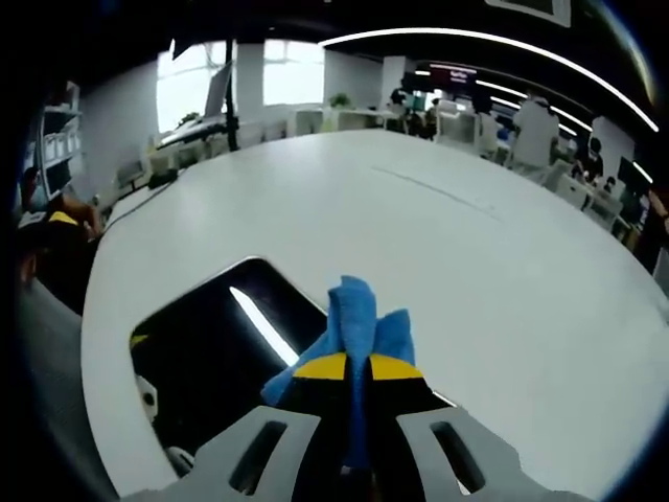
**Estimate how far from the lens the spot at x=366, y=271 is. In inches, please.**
I'd estimate 7.8 inches.

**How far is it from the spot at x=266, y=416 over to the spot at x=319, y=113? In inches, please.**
I'd say 186.2 inches.

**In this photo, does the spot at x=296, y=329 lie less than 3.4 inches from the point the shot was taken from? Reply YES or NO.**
NO

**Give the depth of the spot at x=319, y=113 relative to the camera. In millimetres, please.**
The camera is 3736 millimetres from the spot at x=319, y=113.

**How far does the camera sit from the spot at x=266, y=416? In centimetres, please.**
5.0 centimetres.

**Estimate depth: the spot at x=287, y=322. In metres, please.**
It's about 0.146 metres away.

